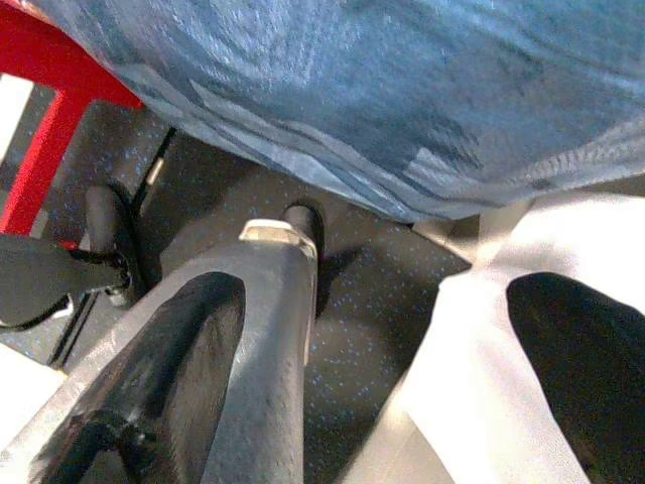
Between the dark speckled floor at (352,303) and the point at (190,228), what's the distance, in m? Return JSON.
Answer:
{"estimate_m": 0.262}
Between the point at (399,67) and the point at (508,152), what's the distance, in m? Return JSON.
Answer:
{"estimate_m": 0.061}
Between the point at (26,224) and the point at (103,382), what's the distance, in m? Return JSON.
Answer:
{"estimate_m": 0.542}
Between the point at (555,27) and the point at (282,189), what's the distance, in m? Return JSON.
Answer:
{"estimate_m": 0.496}
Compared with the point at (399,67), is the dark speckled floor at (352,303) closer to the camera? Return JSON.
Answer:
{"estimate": false}
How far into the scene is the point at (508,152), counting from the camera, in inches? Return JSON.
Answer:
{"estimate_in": 6.3}
